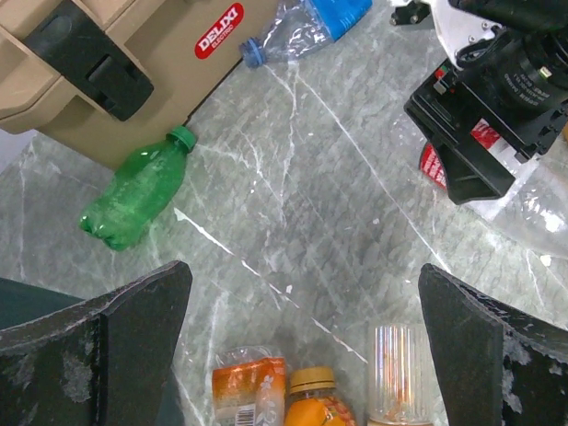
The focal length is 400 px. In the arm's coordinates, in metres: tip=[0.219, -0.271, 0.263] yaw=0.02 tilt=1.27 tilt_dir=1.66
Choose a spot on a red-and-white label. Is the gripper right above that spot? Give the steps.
Red-and-white label: pixel (221, 29)
Spot straight below the gripper: (368, 335)
Offset right in the picture ≈ -0.147 m
Offset up in the picture ≈ 0.332 m
Picture right, in the arm's axes = (cos(yaw), sin(yaw)) = (cos(0.02), sin(0.02)) = (1.000, 0.020)
Picture up, in the arm's axes = (-sin(yaw), cos(yaw)) = (-0.020, 1.000)
Move = offset right · picture right + offset up · picture up = -0.147 · (1.000, 0.020) + 0.332 · (-0.020, 1.000) = (-0.154, 0.329) m
Goal = tip + move = (0.219, -0.271) + (-0.154, 0.329) = (0.065, 0.058) m
Distance to move = √((-0.154)² + 0.329²) = 0.363 m
Lined up (within 0.02 m)? 0.363 ≥ 0.02, so no
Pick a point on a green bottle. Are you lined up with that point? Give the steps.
Green bottle: pixel (118, 216)
Spot straight below the gripper: (368, 335)
Offset right in the picture ≈ -0.254 m
Offset up in the picture ≈ 0.119 m
Picture right, in the arm's axes = (cos(yaw), sin(yaw)) = (cos(0.02), sin(0.02)) = (1.000, 0.020)
Picture up, in the arm's axes = (-sin(yaw), cos(yaw)) = (-0.020, 1.000)
Move = offset right · picture right + offset up · picture up = -0.254 · (1.000, 0.020) + 0.119 · (-0.020, 1.000) = (-0.256, 0.114) m
Goal = tip + move = (0.219, -0.271) + (-0.256, 0.114) = (-0.037, -0.157) m
Distance to move = √((-0.256)² + 0.114²) = 0.280 m
Lined up (within 0.02 m)? 0.280 ≥ 0.02, so no
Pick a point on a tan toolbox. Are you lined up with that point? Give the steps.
Tan toolbox: pixel (94, 71)
Spot straight below the gripper: (368, 335)
Offset right in the picture ≈ -0.215 m
Offset up in the picture ≈ 0.210 m
Picture right, in the arm's axes = (cos(yaw), sin(yaw)) = (cos(0.02), sin(0.02)) = (1.000, 0.020)
Picture up, in the arm's axes = (-sin(yaw), cos(yaw)) = (-0.020, 1.000)
Move = offset right · picture right + offset up · picture up = -0.215 · (1.000, 0.020) + 0.210 · (-0.020, 1.000) = (-0.219, 0.206) m
Goal = tip + move = (0.219, -0.271) + (-0.219, 0.206) = (0.000, -0.065) m
Distance to move = √((-0.219)² + 0.206²) = 0.301 m
Lined up (within 0.02 m)? 0.301 ≥ 0.02, so no
